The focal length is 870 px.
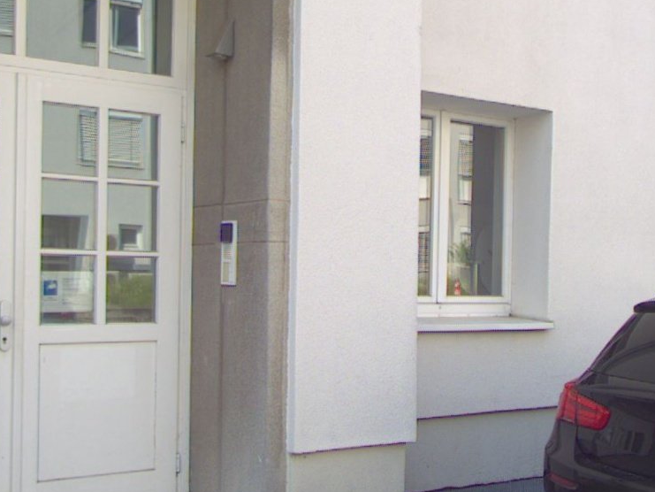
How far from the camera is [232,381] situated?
4.57m

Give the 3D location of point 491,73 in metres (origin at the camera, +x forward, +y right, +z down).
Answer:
(5.91, 1.09, -1.10)

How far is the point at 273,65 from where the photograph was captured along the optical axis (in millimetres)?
4435

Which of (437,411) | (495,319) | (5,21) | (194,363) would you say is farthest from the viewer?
(495,319)

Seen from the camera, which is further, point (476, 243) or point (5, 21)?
point (476, 243)

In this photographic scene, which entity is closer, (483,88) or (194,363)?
(194,363)

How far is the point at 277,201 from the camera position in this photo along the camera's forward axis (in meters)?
4.48

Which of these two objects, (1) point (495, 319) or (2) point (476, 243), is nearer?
(1) point (495, 319)

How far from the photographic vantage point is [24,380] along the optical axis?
4.50 m

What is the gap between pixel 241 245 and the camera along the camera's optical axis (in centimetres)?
456

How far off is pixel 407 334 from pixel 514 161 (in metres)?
2.18

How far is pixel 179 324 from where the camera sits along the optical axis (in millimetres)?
4979

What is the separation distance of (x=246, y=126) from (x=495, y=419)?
2.72 meters

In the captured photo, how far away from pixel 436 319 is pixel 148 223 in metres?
1.94

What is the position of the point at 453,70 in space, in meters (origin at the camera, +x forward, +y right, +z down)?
(5.75, 0.82, -1.10)

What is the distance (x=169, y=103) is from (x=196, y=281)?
99cm

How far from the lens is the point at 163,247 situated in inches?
195

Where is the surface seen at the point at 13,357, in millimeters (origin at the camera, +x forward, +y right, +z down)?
(4451, -1627, 556)

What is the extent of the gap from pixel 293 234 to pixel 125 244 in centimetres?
104

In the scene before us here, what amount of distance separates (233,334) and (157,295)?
625mm

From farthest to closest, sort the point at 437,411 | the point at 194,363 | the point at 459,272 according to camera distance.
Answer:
the point at 459,272, the point at 437,411, the point at 194,363

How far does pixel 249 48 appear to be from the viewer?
14.8ft

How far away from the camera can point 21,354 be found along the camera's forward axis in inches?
176
